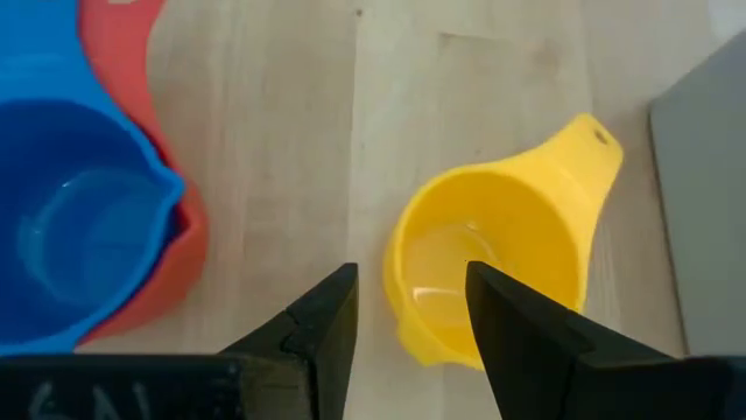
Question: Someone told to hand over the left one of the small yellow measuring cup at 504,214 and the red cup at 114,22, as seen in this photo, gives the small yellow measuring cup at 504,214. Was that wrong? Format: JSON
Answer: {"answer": "yes"}

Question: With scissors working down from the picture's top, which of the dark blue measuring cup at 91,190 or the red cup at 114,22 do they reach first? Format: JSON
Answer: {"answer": "the red cup"}

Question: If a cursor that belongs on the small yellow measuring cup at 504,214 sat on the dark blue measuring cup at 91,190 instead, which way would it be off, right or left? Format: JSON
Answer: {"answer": "left"}

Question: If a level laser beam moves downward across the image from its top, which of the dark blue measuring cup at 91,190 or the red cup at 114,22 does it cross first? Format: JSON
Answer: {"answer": "the red cup"}

